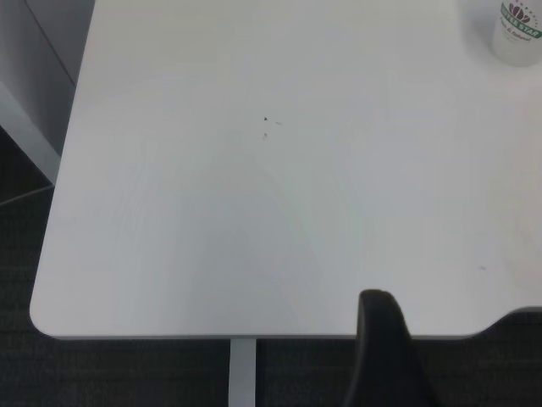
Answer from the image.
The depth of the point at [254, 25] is 64.4 cm.
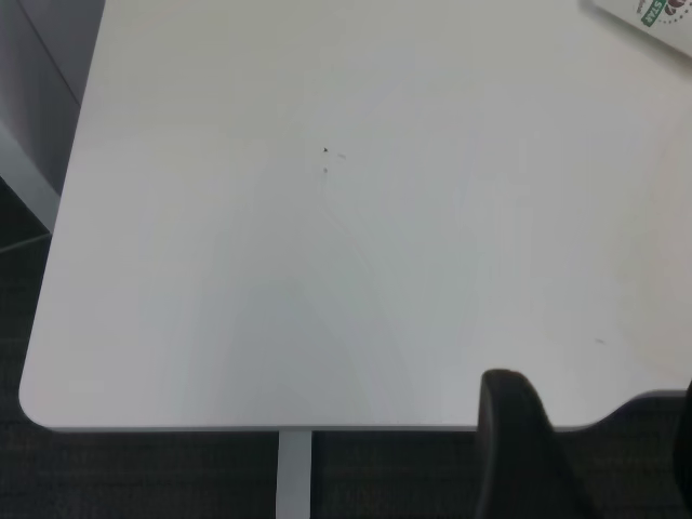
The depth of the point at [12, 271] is 149.6 cm.
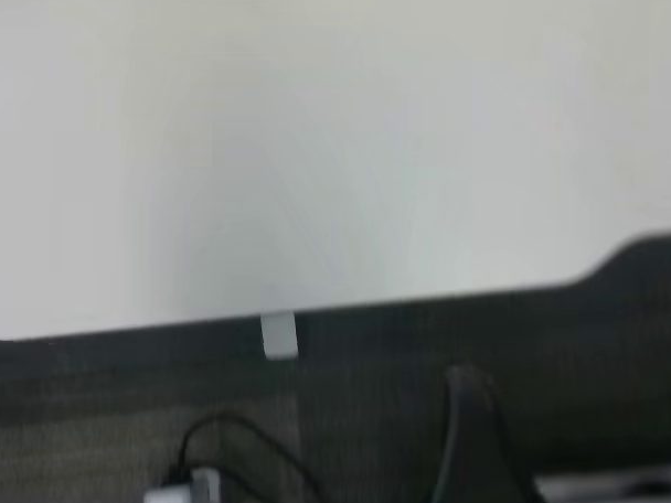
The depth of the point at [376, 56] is 48.7 cm.
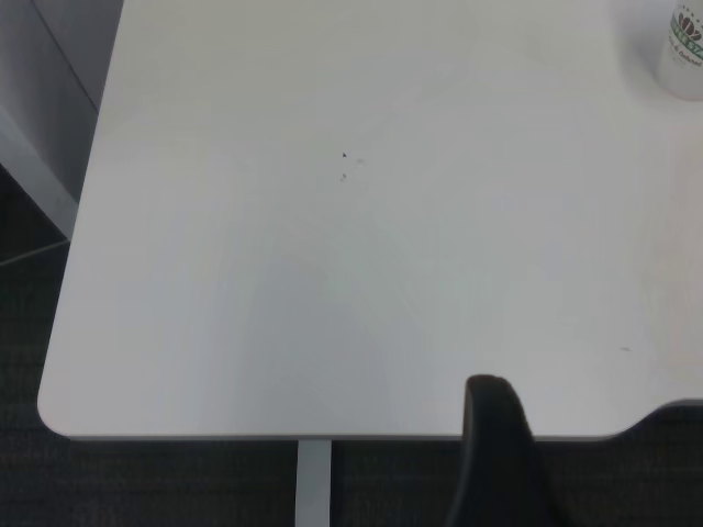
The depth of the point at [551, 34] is 62.8 cm.
